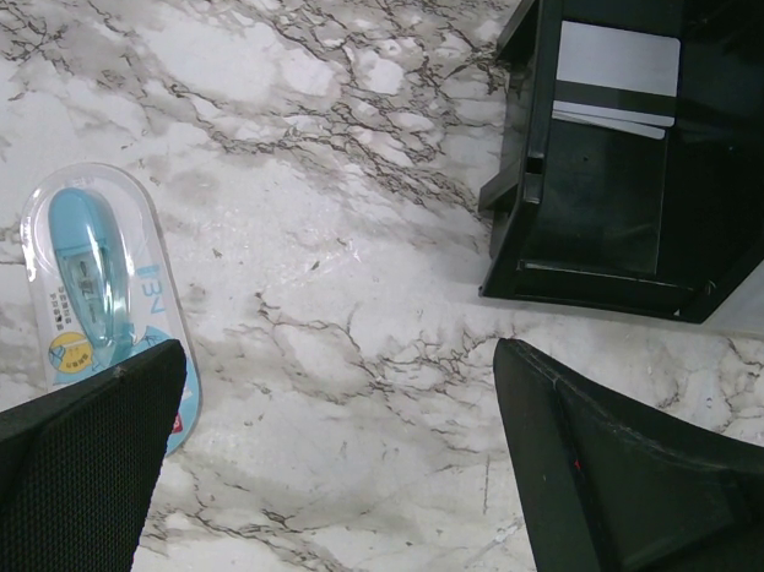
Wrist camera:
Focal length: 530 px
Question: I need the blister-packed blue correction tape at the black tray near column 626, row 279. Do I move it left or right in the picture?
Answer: right

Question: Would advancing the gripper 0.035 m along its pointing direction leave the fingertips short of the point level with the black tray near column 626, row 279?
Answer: yes

